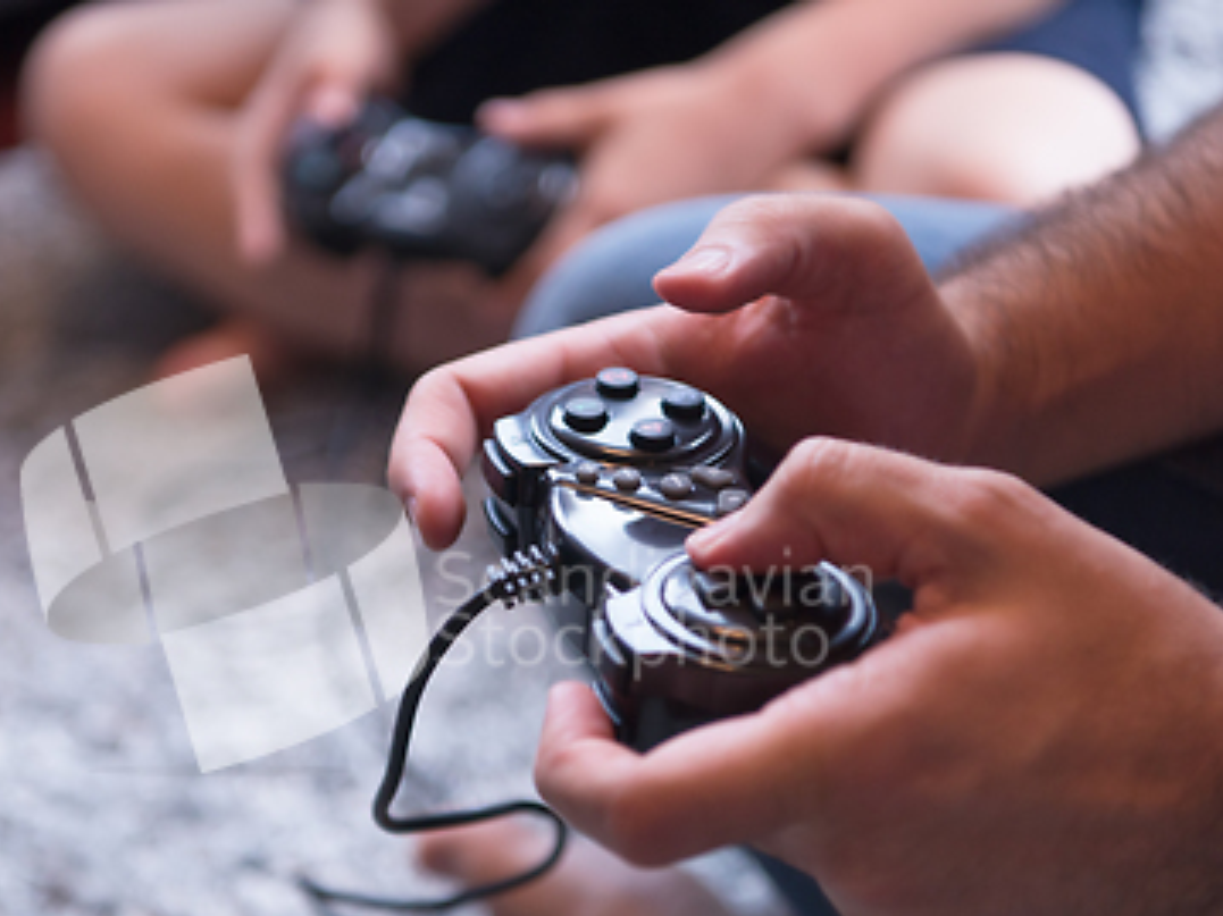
<question>Looking at this photo, what's the depth of the black game controller at pixel x=635, y=566? [meters]</question>
<answer>0.587</answer>
